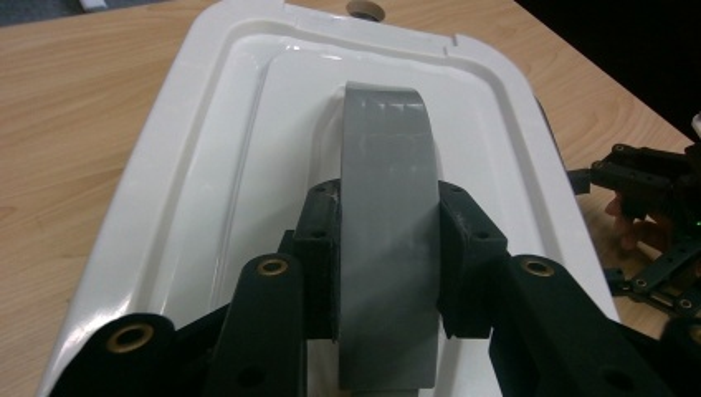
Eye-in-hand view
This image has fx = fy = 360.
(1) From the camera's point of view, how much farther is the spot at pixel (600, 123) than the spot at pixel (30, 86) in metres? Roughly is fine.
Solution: 0.12
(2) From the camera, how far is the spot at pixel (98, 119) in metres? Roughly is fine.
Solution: 0.29
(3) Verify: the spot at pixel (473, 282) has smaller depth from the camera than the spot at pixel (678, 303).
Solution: yes
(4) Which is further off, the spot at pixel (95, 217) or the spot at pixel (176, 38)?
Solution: spot at pixel (176, 38)
